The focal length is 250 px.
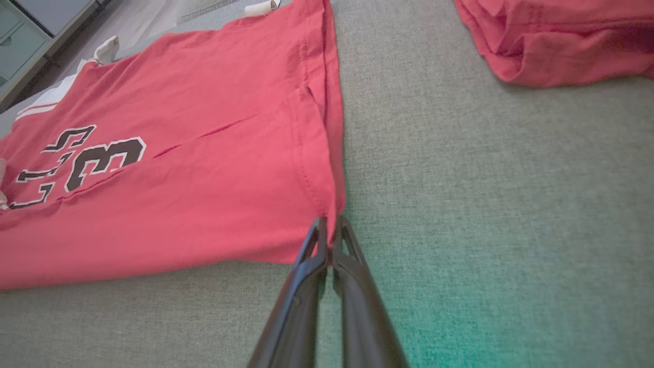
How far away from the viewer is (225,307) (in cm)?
12.3

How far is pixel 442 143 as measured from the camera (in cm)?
12.6

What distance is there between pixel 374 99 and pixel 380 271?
99 millimetres

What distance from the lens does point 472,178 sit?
11.6 cm

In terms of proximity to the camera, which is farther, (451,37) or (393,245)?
(451,37)

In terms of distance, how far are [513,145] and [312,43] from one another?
14.2cm

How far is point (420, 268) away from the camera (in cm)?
10.7

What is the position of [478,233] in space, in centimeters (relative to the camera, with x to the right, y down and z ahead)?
(6.4, 1.3, 10.6)

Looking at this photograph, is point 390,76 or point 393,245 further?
point 390,76

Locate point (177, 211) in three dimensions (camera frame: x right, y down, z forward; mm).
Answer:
(-87, 4, 144)

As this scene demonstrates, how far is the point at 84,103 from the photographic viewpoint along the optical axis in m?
0.240

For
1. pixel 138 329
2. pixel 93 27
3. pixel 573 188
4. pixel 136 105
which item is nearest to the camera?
pixel 573 188

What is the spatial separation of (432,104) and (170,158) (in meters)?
0.160

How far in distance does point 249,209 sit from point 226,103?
0.300 ft

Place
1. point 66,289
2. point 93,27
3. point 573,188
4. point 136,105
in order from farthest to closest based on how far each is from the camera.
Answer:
point 93,27 → point 136,105 → point 66,289 → point 573,188

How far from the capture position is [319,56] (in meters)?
0.170

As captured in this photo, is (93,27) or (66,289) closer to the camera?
(66,289)

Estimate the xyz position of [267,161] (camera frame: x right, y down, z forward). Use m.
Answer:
(-0.031, -0.023, 0.132)

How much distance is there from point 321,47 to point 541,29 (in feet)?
0.408

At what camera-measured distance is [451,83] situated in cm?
14.0

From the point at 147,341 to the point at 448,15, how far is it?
27.1cm

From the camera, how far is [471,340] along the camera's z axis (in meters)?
0.093

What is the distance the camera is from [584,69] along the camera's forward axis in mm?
115
